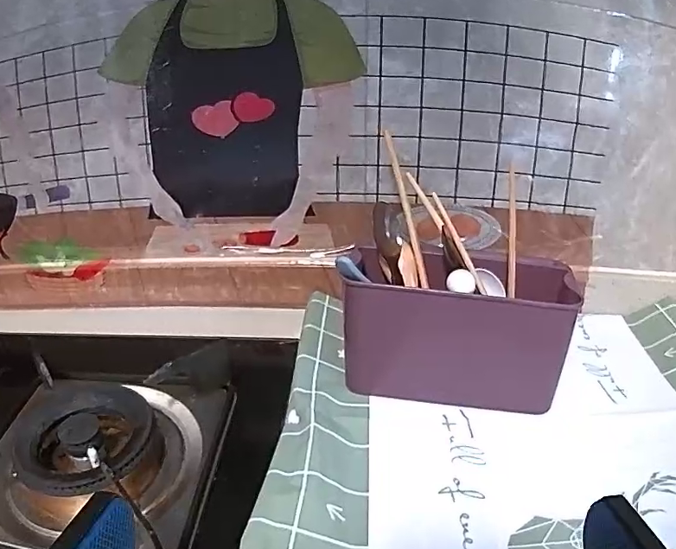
Which has the lower depth value, the cloth located at (529, 532) or the stove located at (10, 411)?
A: the cloth
B: the stove
A
Which is the more faraway one, the surface at (398, 482) or the surface at (70, 73)?
A: the surface at (70, 73)
B: the surface at (398, 482)
A
From this vantage point, how far off is the surface at (297, 53)?
A: 48.7 centimetres
B: 28.5 centimetres
A
So how far away from us is the surface at (143, 258) in this picture?
A: 110.7 centimetres
B: 58.7 centimetres
C: 31.1 centimetres
B
the depth at the surface at (404, 333)?
A: 75.6 centimetres
B: 139.6 centimetres
C: 22.2 centimetres
D: 40.9 centimetres
D
